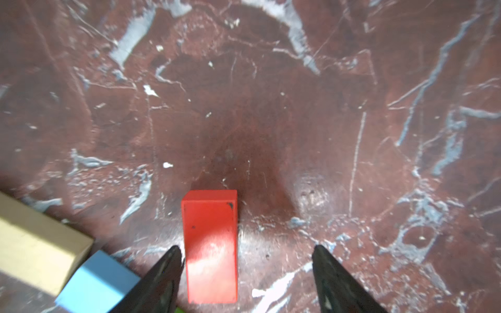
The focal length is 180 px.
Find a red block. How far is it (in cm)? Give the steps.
Position in the image: (207, 206)
Edges: (184, 247), (236, 246)
Size in the image = √((236 - 184)² + (247 - 246)²) = 52 px
True size ≈ 2.9 cm
Depth = focal length · true size / size in the image = 180 · 2.9 / 52 = 10.0 cm
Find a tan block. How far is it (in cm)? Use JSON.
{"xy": [44, 250], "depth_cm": 9.8}
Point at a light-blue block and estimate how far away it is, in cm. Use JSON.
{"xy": [100, 284], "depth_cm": 10.2}
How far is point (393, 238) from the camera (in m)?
0.12
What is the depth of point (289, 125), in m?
0.10
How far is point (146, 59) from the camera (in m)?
0.10
